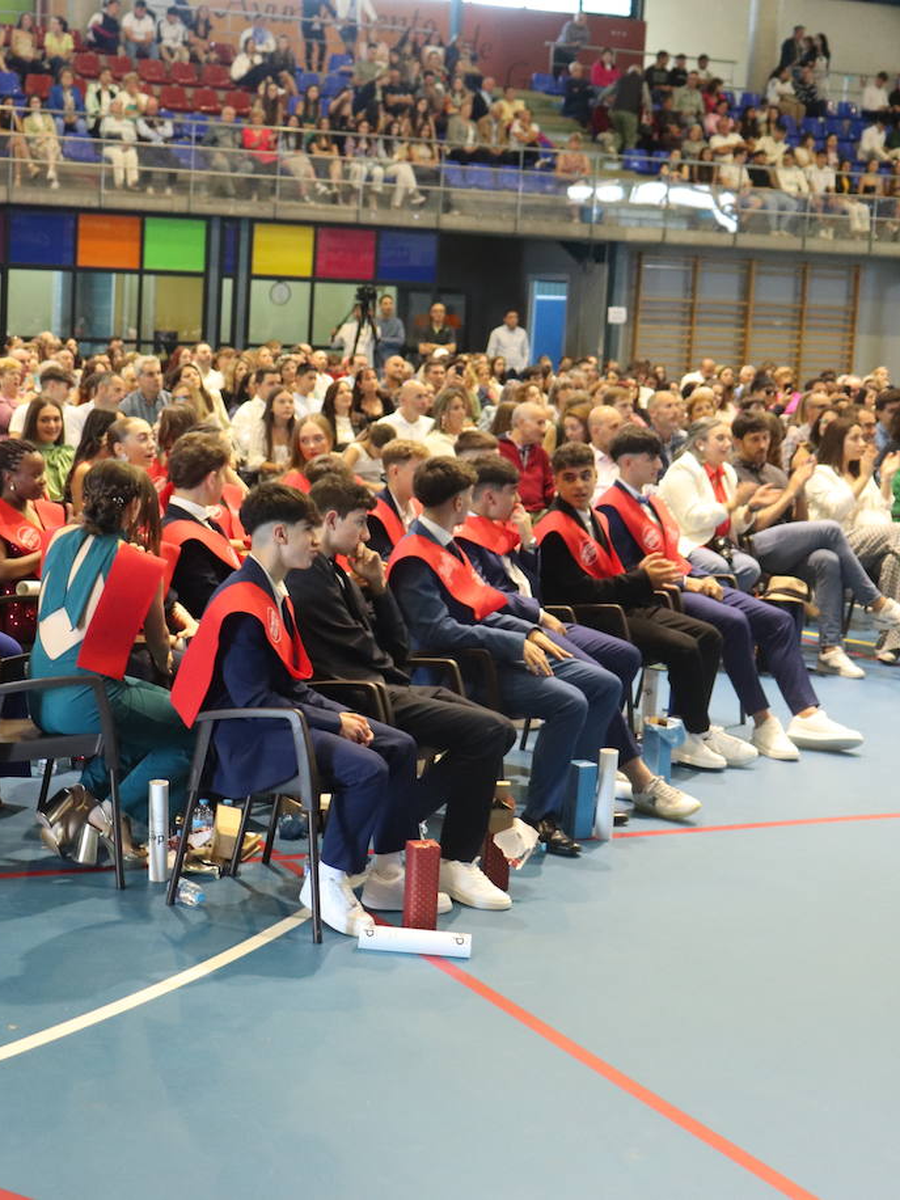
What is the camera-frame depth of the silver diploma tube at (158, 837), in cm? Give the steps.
Edges: (156, 779), (159, 883)
Real size across the line of sight ~ 30.2 cm
Size in the image = sqrt((159 - 156)**2 + (883 - 779)**2) = 104 px
Focal length ~ 1630 px
Distance from the camera = focal length * real size / size in the image = 1630 * 30.2 / 104 = 473.3 cm
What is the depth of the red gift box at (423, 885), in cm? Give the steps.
Edges: (424, 839), (420, 929)
Real size across the line of sight ~ 23.9 cm
Size in the image = sqrt((424 - 420)**2 + (929 - 839)**2) = 90 px
Distance from the camera = focal length * real size / size in the image = 1630 * 23.9 / 90 = 432.9 cm
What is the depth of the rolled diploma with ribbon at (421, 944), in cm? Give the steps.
Edges: (357, 936), (472, 947)
Real size across the line of sight ~ 29.9 cm
Size in the image = sqrt((472 - 357)**2 + (947 - 936)**2) = 116 px
Distance from the camera = focal length * real size / size in the image = 1630 * 29.9 / 116 = 420.1 cm
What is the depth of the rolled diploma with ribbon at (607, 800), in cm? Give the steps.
Edges: (611, 748), (604, 841)
Real size across the line of sight ~ 30.9 cm
Size in the image = sqrt((611 - 604)**2 + (841 - 748)**2) = 93 px
Distance from the camera = focal length * real size / size in the image = 1630 * 30.9 / 93 = 541.6 cm
